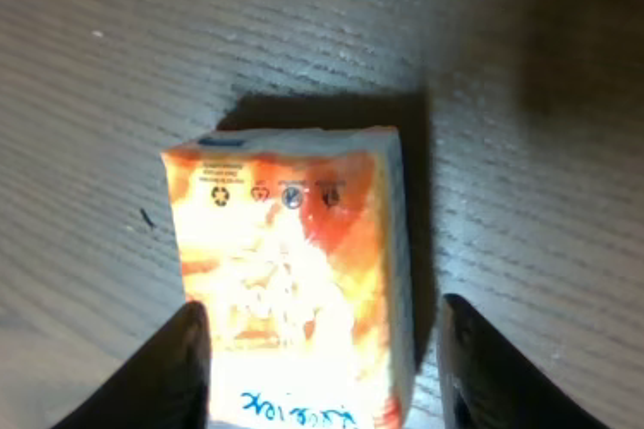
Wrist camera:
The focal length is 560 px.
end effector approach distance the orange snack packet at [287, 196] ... 1.1 in
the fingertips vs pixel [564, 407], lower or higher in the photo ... higher
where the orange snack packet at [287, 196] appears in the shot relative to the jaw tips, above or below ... above
